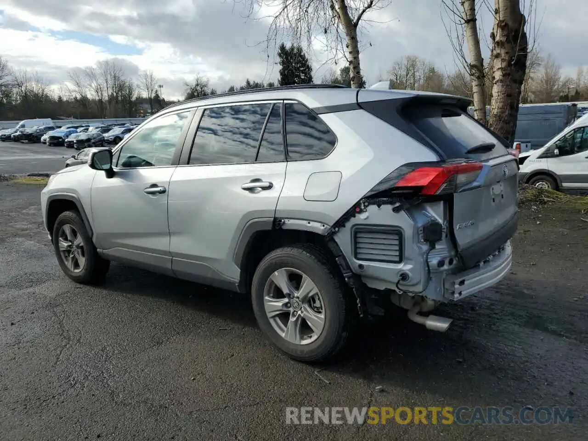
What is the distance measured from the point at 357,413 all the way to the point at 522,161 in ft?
34.4

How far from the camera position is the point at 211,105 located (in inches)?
155

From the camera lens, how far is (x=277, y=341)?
3.38 metres

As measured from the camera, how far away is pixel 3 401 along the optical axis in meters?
2.96

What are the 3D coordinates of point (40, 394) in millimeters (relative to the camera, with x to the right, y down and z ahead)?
(-1663, 1144, 3020)

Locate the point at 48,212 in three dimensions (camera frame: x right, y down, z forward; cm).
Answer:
(-280, -9, 523)

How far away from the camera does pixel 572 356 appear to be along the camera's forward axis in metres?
3.30

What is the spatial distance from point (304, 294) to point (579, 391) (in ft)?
6.01

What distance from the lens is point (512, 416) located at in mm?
2668

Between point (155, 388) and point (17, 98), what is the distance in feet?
279

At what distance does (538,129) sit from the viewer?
17844 mm

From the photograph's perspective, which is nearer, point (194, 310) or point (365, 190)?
point (365, 190)

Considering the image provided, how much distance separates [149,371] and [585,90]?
240 ft

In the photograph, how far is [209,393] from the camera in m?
2.97

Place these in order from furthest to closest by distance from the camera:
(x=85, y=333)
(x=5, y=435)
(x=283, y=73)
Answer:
1. (x=283, y=73)
2. (x=85, y=333)
3. (x=5, y=435)

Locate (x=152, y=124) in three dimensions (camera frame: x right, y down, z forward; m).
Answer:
(-1.35, -0.92, 4.38)

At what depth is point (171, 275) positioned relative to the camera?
4.14 m

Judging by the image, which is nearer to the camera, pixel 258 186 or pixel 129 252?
pixel 258 186

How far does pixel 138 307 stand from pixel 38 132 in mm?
50936

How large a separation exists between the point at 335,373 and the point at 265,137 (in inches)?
70.2

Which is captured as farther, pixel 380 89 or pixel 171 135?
pixel 171 135

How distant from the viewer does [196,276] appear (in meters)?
3.86

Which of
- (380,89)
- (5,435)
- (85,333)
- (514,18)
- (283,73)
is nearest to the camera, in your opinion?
(5,435)
